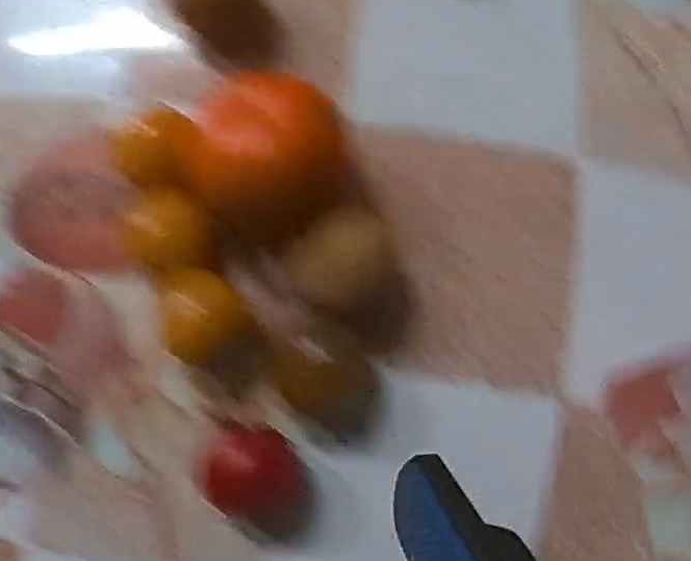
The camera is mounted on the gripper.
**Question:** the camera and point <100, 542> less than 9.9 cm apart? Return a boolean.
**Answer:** false

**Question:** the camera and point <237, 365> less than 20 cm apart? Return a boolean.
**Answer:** true

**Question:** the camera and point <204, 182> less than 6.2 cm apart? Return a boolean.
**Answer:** false

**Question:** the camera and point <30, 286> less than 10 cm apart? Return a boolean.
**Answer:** false

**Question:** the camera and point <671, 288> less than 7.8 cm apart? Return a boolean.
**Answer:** false

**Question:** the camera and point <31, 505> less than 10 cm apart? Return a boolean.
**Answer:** false

